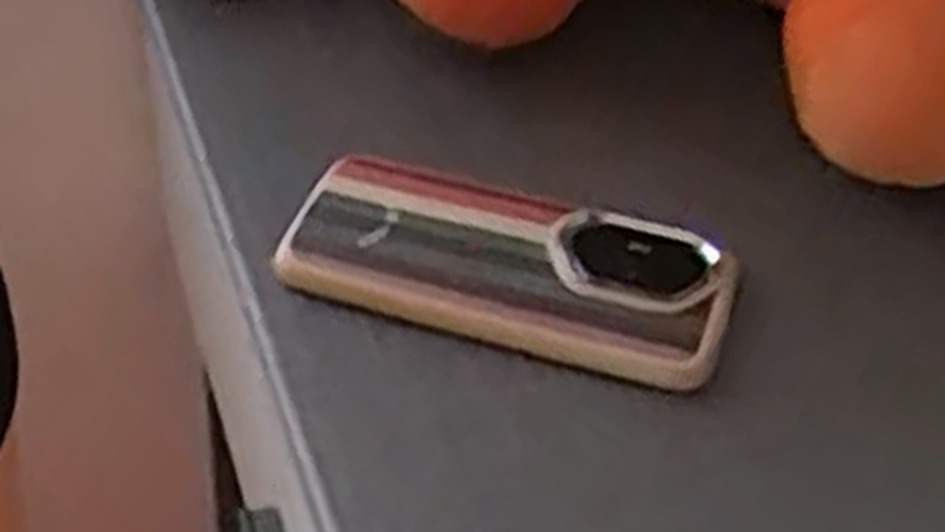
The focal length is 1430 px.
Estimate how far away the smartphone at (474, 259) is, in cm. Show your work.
Opposite edges: (294, 218), (729, 327)
Real size parallel to the image plane ≈ 16.8 cm
Apparent size = √((729 - 294)² + (327 - 218)²) = 448 px
Distance = focal length × real size / apparent size = 1430 × 16.8 / 448 = 53.6 cm
